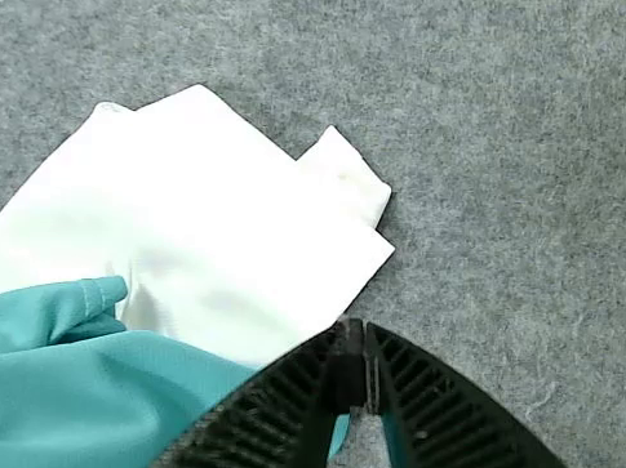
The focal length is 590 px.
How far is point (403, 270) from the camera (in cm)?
24.7
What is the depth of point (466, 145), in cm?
24.5
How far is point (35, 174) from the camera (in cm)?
23.2
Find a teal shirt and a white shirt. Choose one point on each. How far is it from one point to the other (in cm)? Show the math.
Teal shirt: pixel (80, 390), depth ≈ 17.4 cm
White shirt: pixel (207, 236), depth ≈ 23.3 cm
Difference in the image plane ≈ 5.0 cm
Depth difference = 23.3 − 17.4 = 5.9 cm
Straight-line distance = √(difference in the image plane² + depth difference²) = √(5.0² + 5.9²) = 7.7 cm
